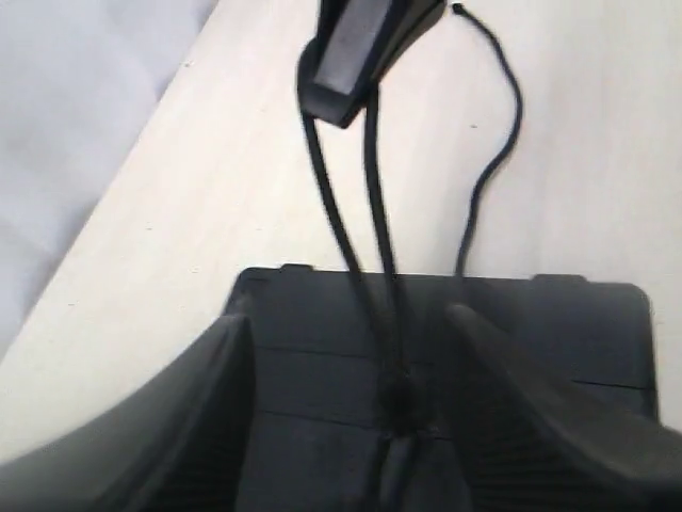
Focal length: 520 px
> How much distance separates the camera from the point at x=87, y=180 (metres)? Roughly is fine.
0.59
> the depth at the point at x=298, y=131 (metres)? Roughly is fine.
0.56
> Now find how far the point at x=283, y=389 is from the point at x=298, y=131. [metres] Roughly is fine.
0.31
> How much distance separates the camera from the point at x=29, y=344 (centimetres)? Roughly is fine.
51
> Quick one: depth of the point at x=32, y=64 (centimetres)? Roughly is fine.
52
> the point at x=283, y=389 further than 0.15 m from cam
yes
